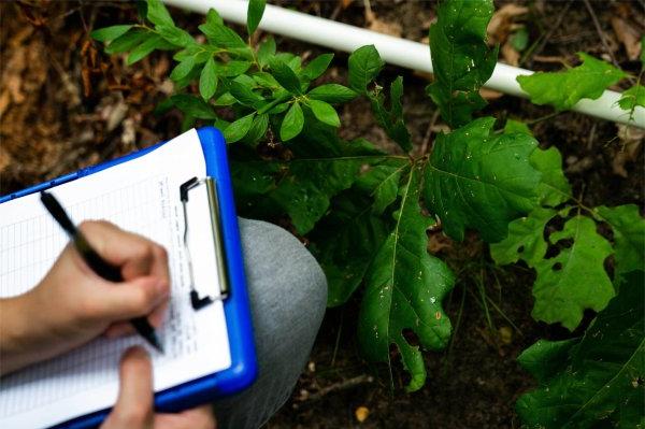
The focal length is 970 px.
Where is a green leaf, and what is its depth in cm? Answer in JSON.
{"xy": [405, 289], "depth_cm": 90.0}
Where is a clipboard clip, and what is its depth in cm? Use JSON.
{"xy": [216, 241], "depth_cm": 72.9}
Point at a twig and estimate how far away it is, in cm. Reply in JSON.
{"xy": [335, 388], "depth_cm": 109.2}
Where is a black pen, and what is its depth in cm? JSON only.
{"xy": [95, 261], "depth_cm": 66.5}
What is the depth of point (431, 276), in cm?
88.7
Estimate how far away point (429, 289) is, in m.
0.89
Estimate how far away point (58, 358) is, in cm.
72.5
